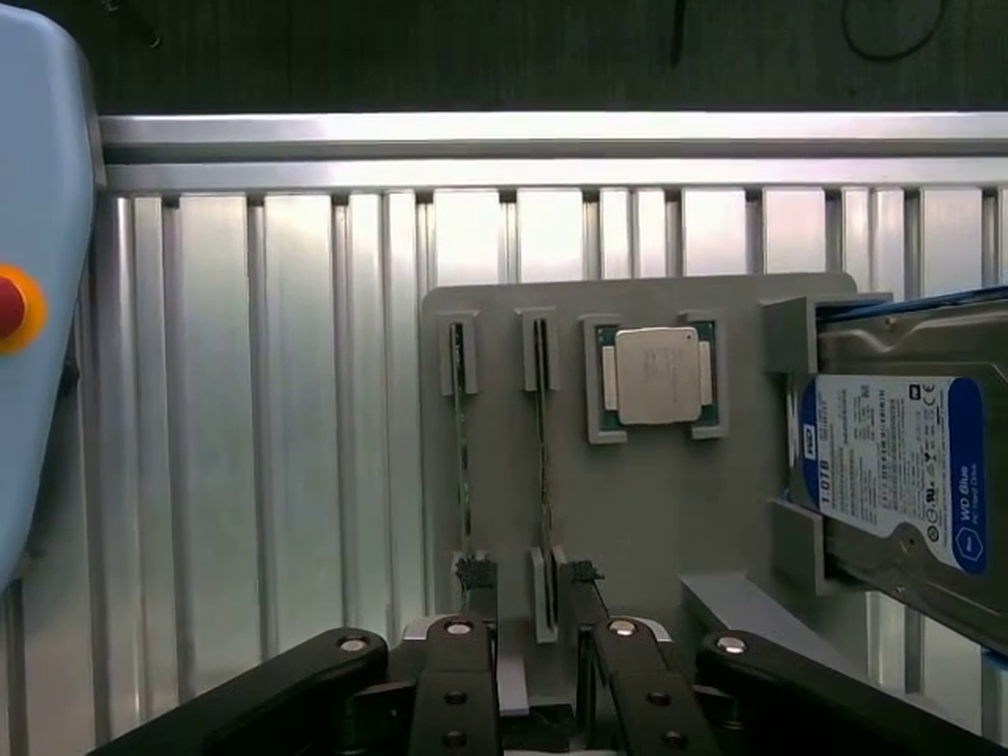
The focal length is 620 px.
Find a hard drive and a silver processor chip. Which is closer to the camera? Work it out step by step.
Hard drive: pixel (901, 418), depth ~ 21.0 cm
Silver processor chip: pixel (655, 358), depth ~ 27.8 cm
Depths: 21.0 < 27.8
Closer to the camera: hard drive
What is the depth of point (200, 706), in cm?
8.1
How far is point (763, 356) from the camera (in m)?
0.294
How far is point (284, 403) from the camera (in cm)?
29.3
